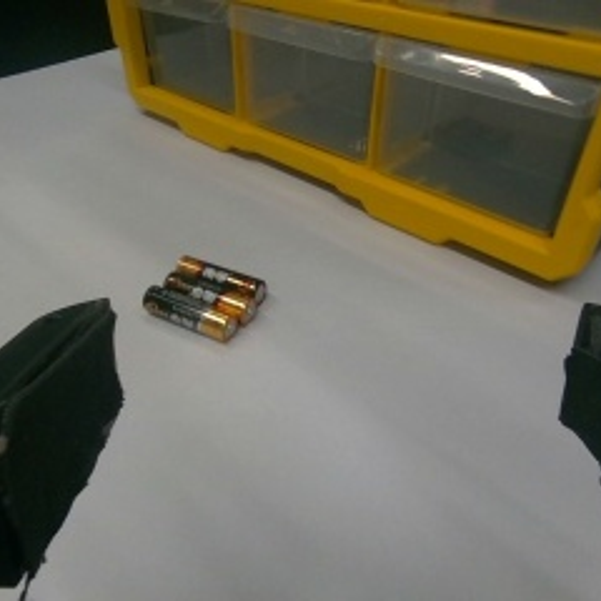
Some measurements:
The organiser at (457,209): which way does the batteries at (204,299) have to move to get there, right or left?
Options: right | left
right

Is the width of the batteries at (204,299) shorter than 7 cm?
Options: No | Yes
Yes

